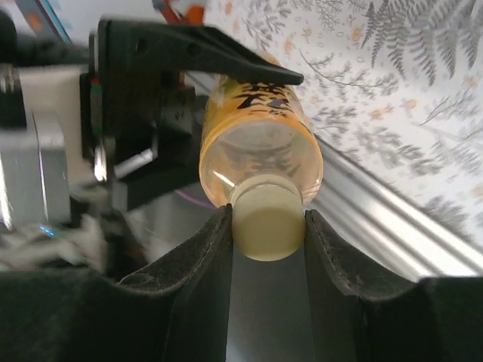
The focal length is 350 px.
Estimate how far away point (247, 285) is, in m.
0.624
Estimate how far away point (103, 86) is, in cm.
17.7
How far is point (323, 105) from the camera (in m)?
0.452
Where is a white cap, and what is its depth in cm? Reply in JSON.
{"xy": [266, 201], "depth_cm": 13.4}
